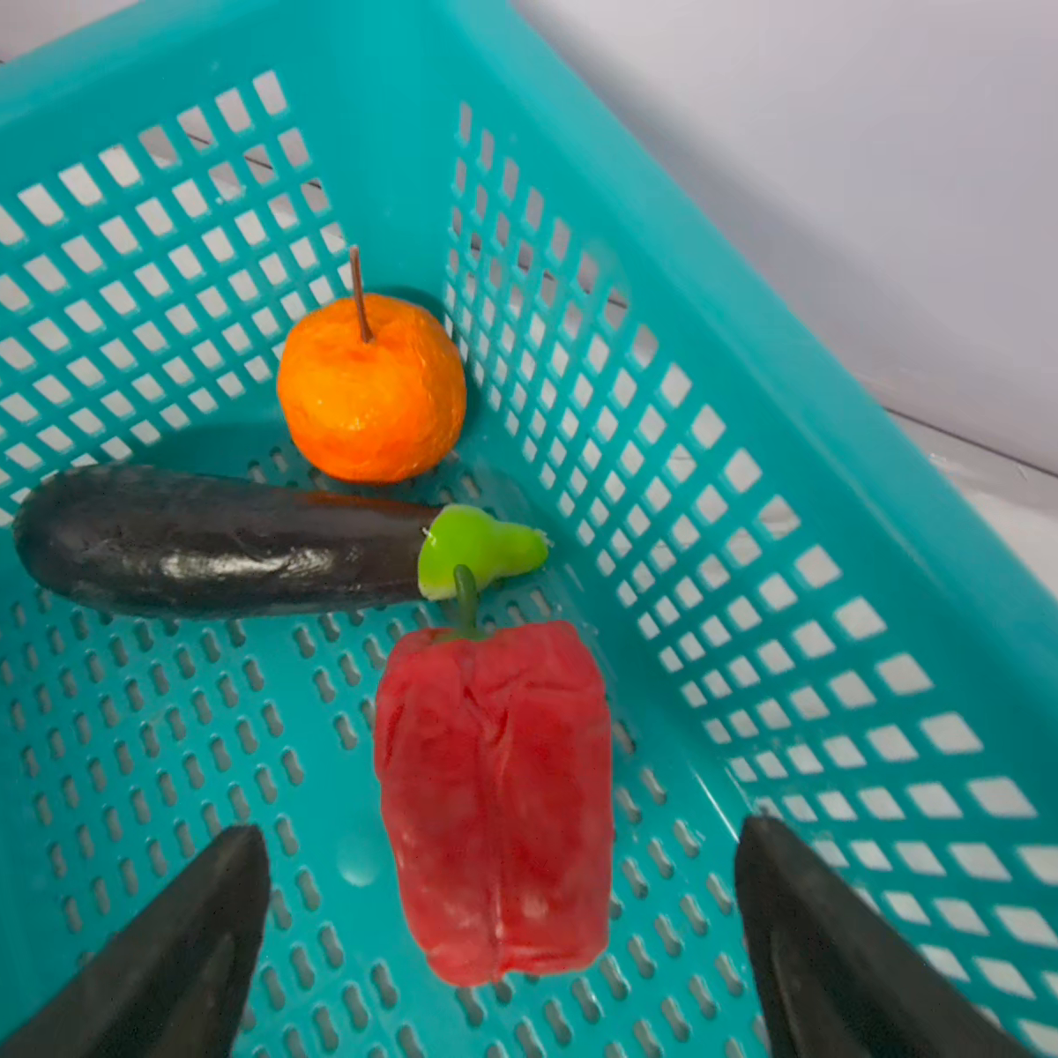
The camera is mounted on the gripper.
**Trimming the image from the top edge downward, which of the red pepper @ (490, 707) or the eggplant @ (149, 541) stays visible longer?**
the red pepper

**Trimming the picture from its right side, which would disappear sooner: the red pepper @ (490, 707) or the eggplant @ (149, 541)?**
the red pepper

**If the orange @ (373, 398) were nudged slightly rightward in the image, would it get farther sideways from the eggplant @ (149, 541)?**
yes

